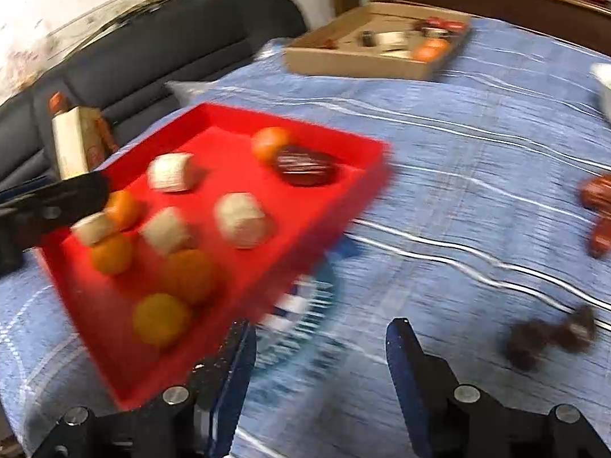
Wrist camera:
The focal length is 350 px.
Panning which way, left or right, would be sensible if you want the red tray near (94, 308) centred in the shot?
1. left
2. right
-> 1
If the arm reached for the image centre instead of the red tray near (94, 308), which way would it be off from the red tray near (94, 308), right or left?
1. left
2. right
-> 2
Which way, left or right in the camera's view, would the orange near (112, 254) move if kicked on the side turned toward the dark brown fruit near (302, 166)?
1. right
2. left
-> 2
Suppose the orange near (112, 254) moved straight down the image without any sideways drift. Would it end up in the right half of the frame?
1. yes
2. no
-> 2
